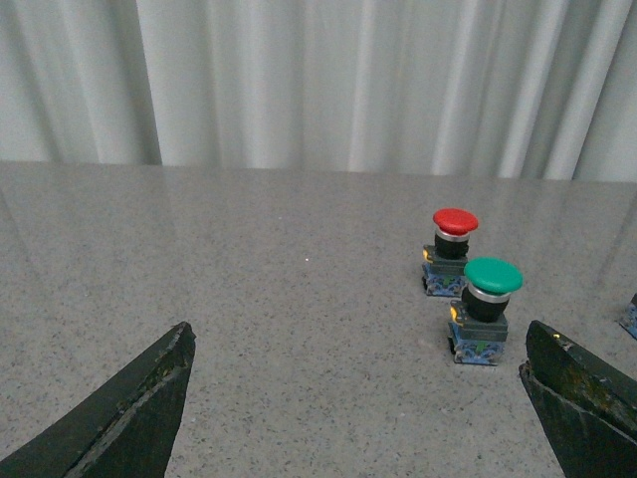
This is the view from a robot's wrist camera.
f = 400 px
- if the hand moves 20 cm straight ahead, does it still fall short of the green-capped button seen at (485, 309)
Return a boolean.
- false
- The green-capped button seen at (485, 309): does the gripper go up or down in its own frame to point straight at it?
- down
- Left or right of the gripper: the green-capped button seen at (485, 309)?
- right
